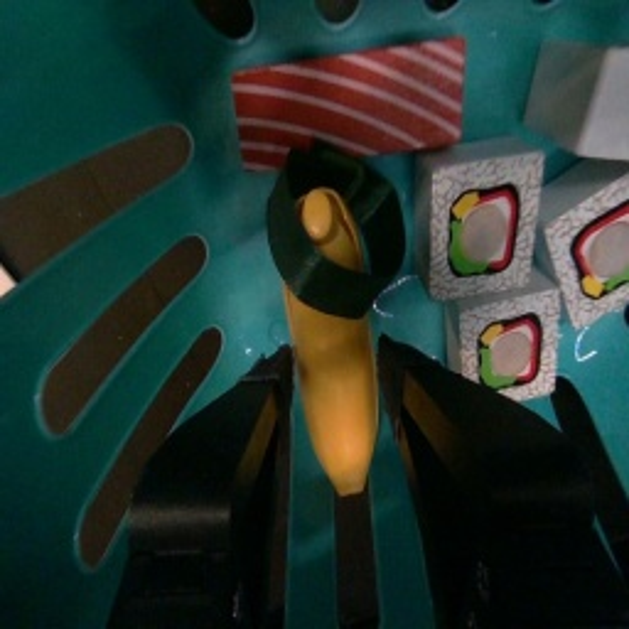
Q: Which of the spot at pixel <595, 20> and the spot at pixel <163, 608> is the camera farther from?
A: the spot at pixel <595, 20>
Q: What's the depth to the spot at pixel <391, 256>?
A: approx. 12.4 cm
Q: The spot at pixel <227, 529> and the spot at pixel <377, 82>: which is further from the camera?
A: the spot at pixel <377, 82>
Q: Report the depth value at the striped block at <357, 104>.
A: approx. 12.5 cm
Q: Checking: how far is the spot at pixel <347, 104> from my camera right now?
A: approx. 12.5 cm
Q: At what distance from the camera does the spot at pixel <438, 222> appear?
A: approx. 13.0 cm
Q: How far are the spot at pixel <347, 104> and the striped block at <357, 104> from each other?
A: approx. 0.3 cm
